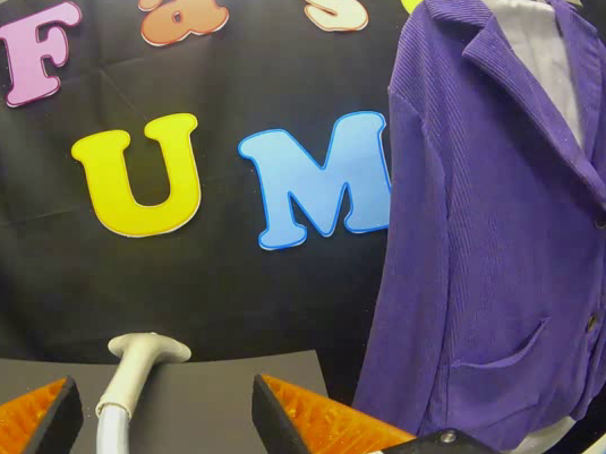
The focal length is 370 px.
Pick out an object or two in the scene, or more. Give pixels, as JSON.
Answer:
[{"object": "purple jacket", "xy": [505, 222]}, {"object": "garment steamer", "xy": [143, 359]}]

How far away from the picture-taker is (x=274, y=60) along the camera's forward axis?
80.7 cm

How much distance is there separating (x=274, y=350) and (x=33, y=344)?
63.2 centimetres

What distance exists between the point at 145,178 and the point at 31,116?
13.95 inches

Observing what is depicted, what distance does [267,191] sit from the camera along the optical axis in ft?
2.760

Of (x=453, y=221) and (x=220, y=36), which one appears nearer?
(x=453, y=221)

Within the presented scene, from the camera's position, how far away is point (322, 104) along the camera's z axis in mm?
832

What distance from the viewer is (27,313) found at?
0.702m

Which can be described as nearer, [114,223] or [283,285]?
[114,223]

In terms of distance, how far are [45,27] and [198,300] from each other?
36.36 inches

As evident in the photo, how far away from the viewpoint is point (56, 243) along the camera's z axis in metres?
0.722

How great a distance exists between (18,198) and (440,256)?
33.85 inches

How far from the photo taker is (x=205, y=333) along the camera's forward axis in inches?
33.68

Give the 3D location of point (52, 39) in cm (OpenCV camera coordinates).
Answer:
(-57.9, -57.2, 67.0)

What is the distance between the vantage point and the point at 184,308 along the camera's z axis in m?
0.837

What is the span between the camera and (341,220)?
34.20 inches

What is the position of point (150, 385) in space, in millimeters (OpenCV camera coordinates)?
(-159, 211, 361)

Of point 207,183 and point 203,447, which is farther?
point 207,183
